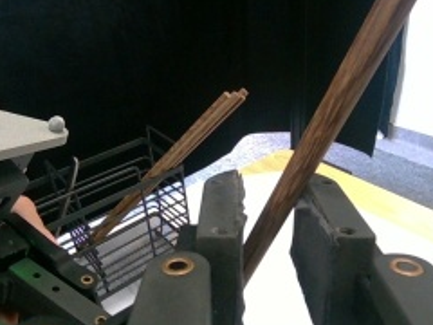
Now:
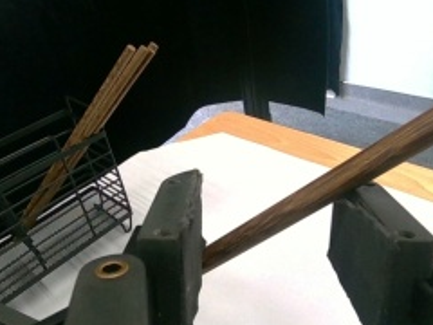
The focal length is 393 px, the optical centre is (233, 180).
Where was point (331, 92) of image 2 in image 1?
[380, 134]
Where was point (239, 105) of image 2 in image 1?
[286, 137]
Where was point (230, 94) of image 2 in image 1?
[278, 125]
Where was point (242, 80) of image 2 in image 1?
[293, 112]
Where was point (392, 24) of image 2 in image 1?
out of view
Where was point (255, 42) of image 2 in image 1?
[310, 77]
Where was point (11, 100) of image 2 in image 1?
[75, 110]
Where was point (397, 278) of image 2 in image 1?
on the gripper
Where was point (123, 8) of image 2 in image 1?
[189, 34]
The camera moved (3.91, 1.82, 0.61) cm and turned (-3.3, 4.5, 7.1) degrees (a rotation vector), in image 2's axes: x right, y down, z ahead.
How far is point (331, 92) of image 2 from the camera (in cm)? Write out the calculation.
In image 1: (380, 134)
Lens distortion: small
With the camera's turn undone = (380, 134) rotated by (3.3, -4.5, -7.1) degrees = (339, 97)
Disparity in x = 339 - 331 = 8 px, too small to triangulate
Depth by eye ~ 202.9 cm
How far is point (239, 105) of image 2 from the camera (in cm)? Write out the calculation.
In image 1: (286, 137)
Lens distortion: small
With the camera's turn undone = (286, 137) rotated by (3.3, -4.5, -7.1) degrees = (248, 110)
Disparity in x = 248 - 239 = 9 px, too small to triangulate
Depth by eye ~ 182.8 cm
